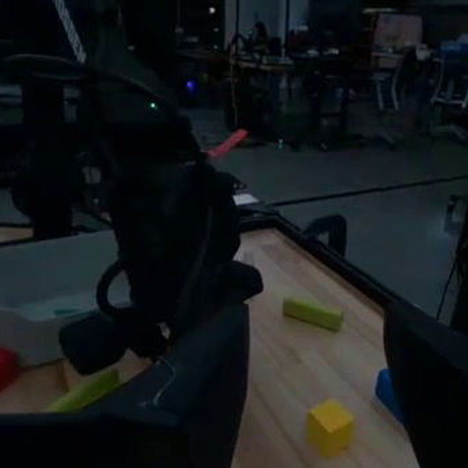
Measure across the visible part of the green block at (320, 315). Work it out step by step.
Actual size ~ 7.4 cm
Edge pixels: (284, 303), (341, 322)
Size in pixels = sqrt((341 - 284)**2 + (322 - 303)**2) = 60 px
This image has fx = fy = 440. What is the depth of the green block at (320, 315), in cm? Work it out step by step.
Depth = focal length * actual size / size in pixels = 440 * 7.4 / 60 = 54.3 cm
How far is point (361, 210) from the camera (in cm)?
324.4
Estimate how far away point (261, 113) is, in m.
4.857
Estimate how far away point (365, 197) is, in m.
3.525
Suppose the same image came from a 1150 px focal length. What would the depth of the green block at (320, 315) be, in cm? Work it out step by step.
Depth = focal length * actual size / size in pixels = 1150 * 7.4 / 60 = 141.8 cm
